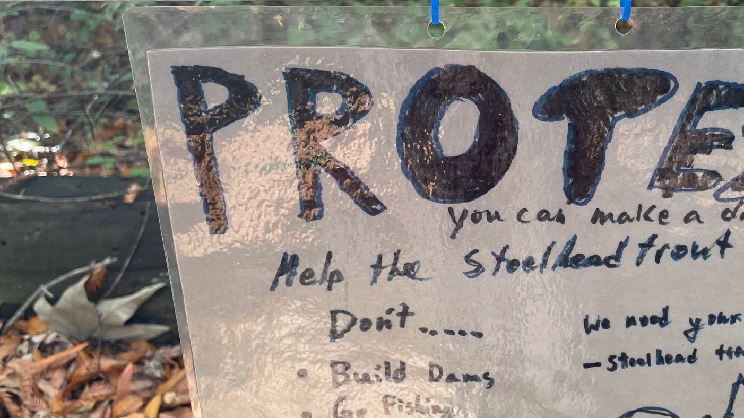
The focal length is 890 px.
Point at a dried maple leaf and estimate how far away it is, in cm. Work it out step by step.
Position in the image: (97, 314)
Endpoints: (34, 310), (169, 327)
Size in pixels = √((169 - 34)² + (327 - 310)²) = 136 px
Real size ≈ 9.2 cm
Distance = focal length · real size / size in pixels = 890 · 9.2 / 136 = 60.2 cm
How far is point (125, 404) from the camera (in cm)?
58.5
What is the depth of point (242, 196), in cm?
38.2
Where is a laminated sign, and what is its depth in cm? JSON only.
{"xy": [520, 241], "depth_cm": 38.9}
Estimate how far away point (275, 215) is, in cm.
38.5
